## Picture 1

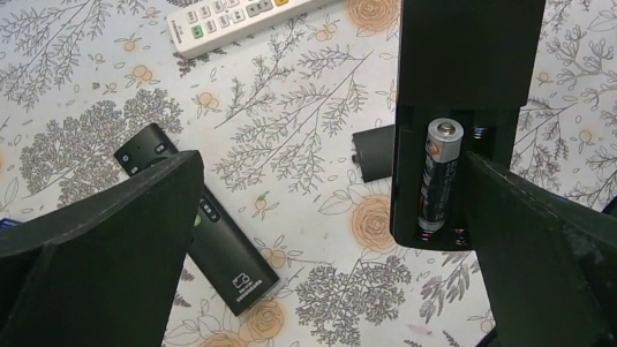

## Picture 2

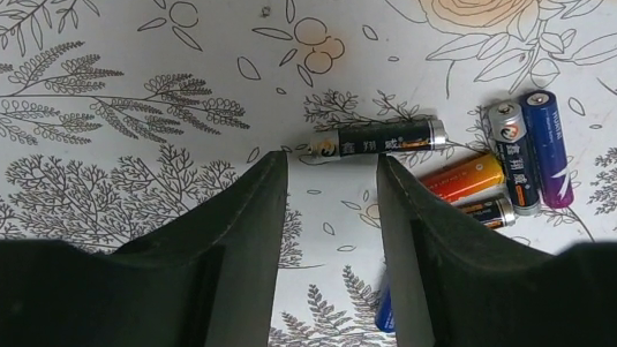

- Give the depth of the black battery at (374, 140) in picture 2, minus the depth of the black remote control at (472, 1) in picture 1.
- 1.1 in
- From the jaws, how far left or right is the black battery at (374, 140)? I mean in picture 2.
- 0.5 in right
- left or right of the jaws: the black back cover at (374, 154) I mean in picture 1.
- right
